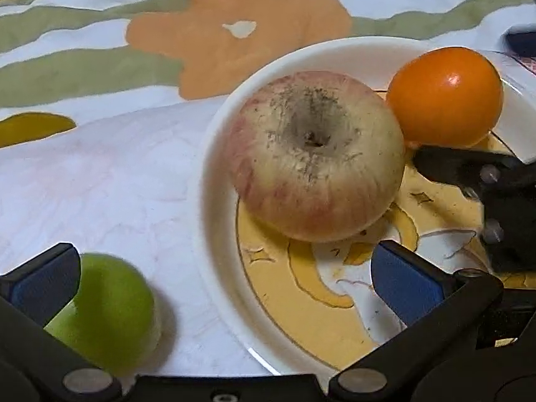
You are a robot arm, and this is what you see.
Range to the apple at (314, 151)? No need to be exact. 168 mm
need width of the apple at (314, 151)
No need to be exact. 69 mm
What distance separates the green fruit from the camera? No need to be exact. 156 mm
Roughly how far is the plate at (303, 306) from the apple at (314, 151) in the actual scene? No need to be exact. 70 mm
